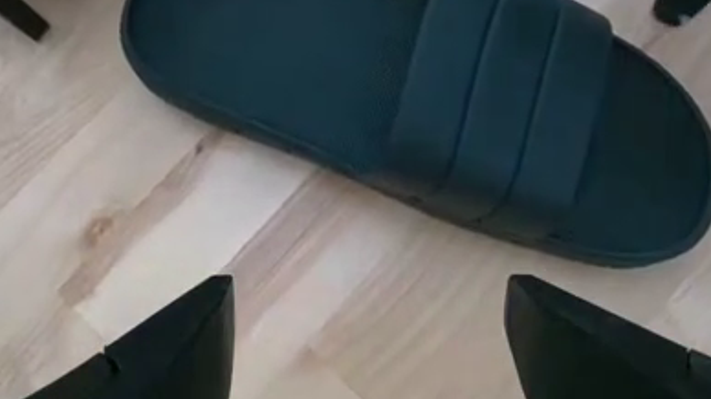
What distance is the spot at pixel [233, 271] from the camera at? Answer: Around 245 millimetres.
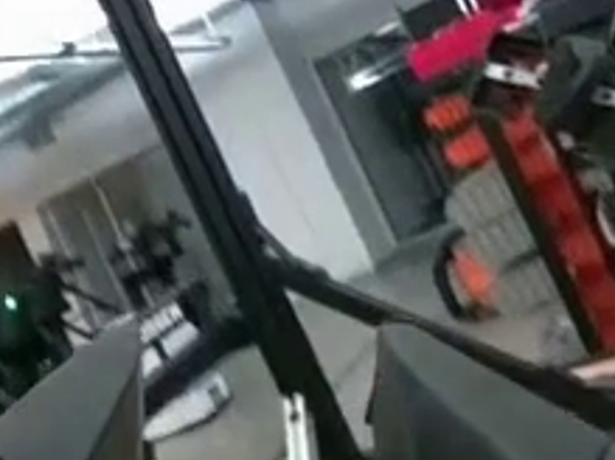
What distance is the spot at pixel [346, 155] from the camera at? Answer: Around 4883 millimetres.
